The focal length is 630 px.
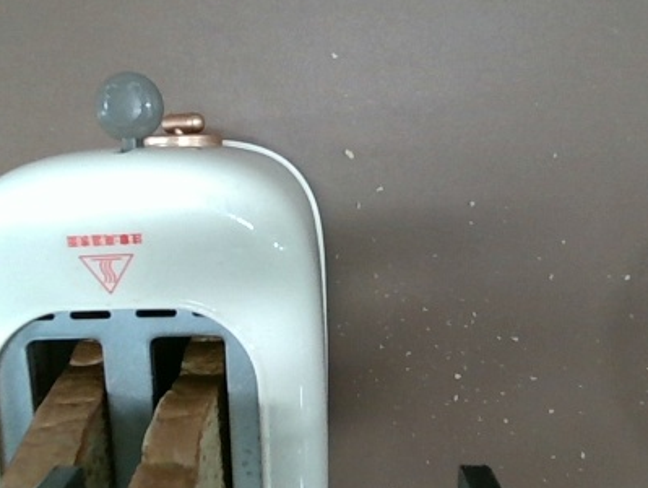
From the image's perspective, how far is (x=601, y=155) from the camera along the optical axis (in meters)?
0.362

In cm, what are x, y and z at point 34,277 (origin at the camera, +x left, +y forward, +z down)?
(9.2, 19.9, 1.1)

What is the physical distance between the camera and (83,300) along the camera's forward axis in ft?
0.662

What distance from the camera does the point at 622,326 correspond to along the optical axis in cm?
37.9

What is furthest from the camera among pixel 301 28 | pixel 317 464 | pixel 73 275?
pixel 301 28

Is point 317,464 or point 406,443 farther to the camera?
point 406,443

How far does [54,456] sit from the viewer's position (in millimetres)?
180

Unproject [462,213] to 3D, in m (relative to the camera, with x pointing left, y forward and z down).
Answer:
(-0.080, 0.365, -0.017)

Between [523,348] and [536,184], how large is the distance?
98 mm

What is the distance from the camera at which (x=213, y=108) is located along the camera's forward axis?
0.350m

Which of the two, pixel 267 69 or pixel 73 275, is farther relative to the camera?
pixel 267 69

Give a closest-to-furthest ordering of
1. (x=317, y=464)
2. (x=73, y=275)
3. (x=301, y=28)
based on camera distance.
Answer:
(x=73, y=275), (x=317, y=464), (x=301, y=28)

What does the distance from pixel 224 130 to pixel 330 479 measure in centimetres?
22.0

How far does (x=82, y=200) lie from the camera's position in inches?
7.79

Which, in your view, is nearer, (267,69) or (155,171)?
(155,171)

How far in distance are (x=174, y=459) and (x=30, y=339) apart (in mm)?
68

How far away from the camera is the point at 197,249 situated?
20.1 centimetres

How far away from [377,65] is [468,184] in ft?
0.278

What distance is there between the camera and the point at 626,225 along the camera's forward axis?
369 millimetres

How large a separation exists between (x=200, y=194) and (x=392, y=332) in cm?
20.3

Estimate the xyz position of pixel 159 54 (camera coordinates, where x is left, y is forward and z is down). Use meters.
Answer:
(0.091, 0.345, -0.104)

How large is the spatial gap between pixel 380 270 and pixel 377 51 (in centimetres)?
12.4

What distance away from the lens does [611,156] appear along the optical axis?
36.2 cm
